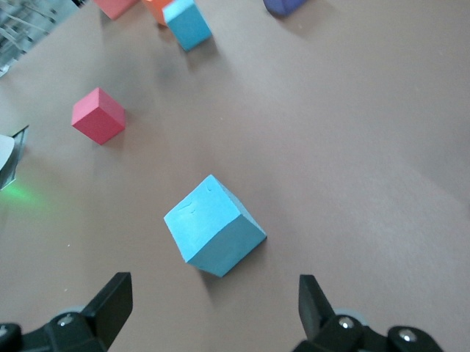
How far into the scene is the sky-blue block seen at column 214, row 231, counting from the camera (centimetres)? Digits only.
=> 23.9
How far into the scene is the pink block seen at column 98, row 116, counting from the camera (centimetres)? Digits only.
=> 46.8
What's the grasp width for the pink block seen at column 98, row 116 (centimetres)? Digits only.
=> 8.3
